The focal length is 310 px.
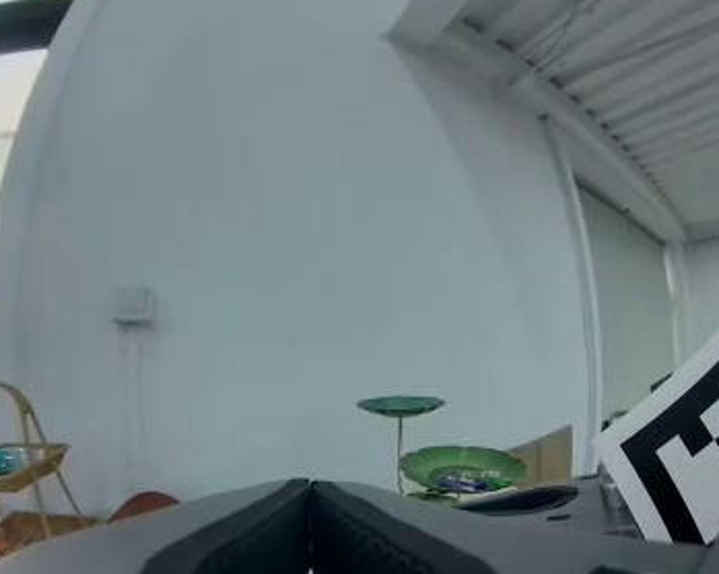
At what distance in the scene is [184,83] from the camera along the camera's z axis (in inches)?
28.92

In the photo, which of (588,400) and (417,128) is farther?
(588,400)

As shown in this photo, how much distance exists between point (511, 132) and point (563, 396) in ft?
4.282

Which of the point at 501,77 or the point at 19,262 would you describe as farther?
the point at 501,77

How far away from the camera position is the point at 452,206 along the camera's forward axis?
1121mm

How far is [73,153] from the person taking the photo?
56.2cm

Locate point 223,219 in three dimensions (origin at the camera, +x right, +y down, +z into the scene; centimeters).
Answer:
(-32.9, -17.5, 72.1)

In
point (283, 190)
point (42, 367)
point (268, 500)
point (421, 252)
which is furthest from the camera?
point (421, 252)

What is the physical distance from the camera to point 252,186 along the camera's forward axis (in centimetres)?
77.3

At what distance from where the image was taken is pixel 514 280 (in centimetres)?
123.0

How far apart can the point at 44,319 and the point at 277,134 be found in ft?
2.514

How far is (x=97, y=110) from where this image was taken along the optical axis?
607 millimetres

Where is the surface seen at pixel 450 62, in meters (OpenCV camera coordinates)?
(0.465, -1.095, 1.382)

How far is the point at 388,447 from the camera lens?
81.0cm

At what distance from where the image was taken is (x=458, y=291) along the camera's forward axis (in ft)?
3.446

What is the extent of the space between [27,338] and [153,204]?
0.430 m

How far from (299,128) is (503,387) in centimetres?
111.4

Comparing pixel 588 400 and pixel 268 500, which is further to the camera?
pixel 588 400

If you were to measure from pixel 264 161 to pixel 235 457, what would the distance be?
768 mm

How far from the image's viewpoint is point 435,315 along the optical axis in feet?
3.212

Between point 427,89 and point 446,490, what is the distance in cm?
139.8

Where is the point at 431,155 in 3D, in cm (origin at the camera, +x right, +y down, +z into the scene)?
(26.9, -48.4, 112.8)

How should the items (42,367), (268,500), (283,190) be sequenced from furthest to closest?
(283,190), (42,367), (268,500)
